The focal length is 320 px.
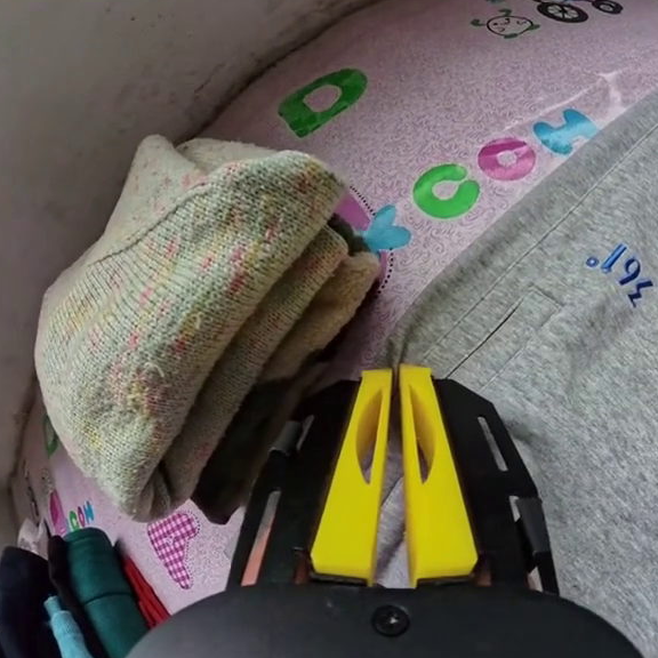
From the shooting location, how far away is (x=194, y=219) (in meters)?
0.14

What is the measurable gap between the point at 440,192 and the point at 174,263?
183 millimetres

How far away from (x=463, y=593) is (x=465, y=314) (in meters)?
0.17

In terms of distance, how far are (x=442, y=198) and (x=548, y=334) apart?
0.12 meters

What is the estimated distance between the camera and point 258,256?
0.451 ft

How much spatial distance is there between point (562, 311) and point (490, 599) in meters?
0.17

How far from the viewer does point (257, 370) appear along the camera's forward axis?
174 mm

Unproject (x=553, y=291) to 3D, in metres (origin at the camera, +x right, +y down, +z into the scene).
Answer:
(0.133, -0.027, 0.162)

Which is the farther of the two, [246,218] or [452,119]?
[452,119]

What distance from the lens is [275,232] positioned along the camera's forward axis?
13.9 centimetres

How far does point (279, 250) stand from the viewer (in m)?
0.14

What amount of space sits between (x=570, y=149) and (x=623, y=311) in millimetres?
131

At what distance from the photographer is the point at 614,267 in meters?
0.14

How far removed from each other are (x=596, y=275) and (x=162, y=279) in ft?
0.78

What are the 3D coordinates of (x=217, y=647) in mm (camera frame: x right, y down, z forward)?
(-23, 53, 36)

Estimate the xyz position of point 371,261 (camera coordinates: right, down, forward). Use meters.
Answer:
(0.024, -0.040, 0.184)

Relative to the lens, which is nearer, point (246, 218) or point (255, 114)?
point (246, 218)

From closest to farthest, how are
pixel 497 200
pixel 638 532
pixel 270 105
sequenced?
1. pixel 638 532
2. pixel 497 200
3. pixel 270 105

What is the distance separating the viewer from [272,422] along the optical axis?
0.19 meters

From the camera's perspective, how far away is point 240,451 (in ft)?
0.64

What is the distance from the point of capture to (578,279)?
0.511ft

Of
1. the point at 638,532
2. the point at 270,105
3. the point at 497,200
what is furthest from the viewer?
the point at 270,105

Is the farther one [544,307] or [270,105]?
[270,105]
